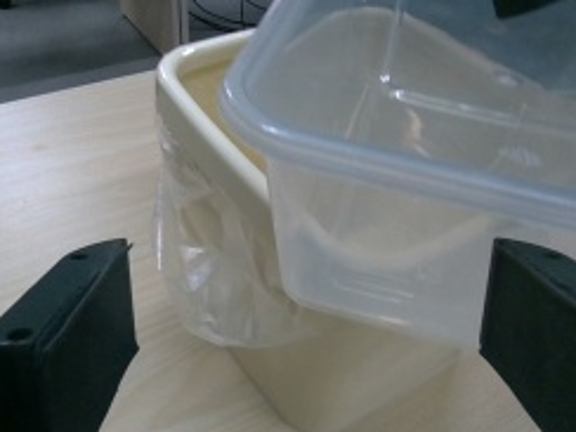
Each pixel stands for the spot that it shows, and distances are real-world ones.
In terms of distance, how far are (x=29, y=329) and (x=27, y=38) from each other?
7.615 feet

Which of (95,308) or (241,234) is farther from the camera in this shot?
(241,234)

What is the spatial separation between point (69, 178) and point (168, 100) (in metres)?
0.217

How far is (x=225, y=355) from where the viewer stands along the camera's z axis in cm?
29.7

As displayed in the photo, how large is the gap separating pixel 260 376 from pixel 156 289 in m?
0.098

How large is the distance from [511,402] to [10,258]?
12.85 inches

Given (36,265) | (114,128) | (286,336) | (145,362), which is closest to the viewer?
(286,336)

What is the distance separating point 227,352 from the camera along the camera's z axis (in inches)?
11.76

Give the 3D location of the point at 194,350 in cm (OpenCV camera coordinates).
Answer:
(-5.5, 7.9, 29.8)

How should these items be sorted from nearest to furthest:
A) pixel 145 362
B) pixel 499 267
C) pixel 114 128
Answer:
1. pixel 499 267
2. pixel 145 362
3. pixel 114 128

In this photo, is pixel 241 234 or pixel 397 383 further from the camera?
pixel 397 383

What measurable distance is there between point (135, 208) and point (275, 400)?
18.6 cm

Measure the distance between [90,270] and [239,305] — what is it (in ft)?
0.437

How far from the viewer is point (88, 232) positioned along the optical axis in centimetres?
35.9

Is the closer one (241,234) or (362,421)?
(241,234)

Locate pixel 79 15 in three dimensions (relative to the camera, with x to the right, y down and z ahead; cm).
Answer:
(-90.6, -86.7, 221.5)

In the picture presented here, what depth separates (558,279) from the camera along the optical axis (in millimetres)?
81

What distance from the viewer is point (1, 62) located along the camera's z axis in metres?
1.884

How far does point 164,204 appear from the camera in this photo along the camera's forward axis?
23.9cm

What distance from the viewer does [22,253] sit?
1.113 feet

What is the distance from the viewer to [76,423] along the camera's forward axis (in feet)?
0.236

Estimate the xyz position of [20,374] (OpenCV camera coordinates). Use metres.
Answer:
(-0.034, 0.020, 0.062)

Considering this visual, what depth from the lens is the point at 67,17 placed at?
219.3 cm
